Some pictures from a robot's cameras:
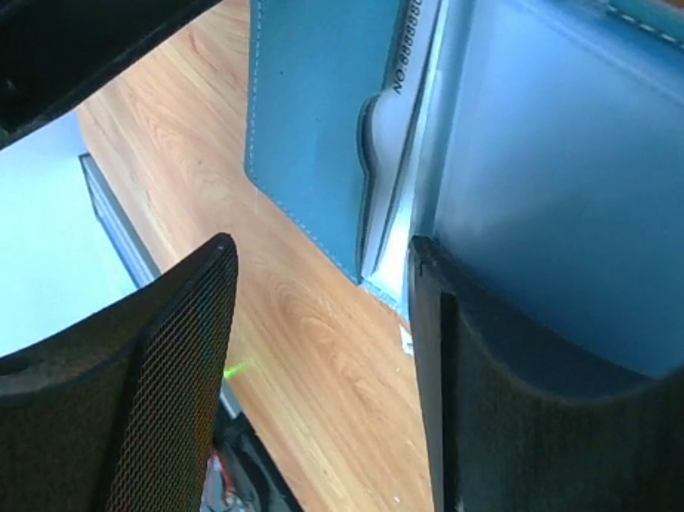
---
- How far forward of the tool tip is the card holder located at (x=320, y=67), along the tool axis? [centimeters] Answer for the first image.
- 3.9 cm ahead.
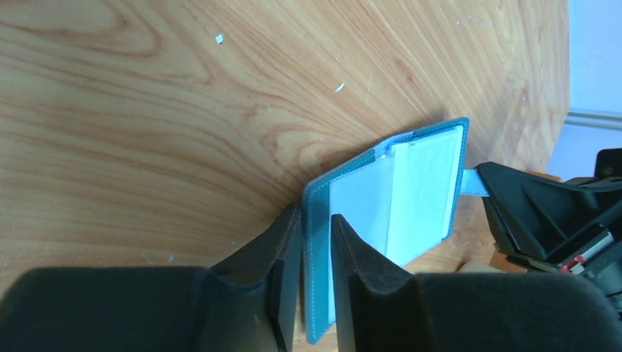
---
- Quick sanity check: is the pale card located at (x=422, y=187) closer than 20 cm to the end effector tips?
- yes
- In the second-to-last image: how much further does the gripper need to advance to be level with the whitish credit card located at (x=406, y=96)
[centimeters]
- Something like 1.8 cm.
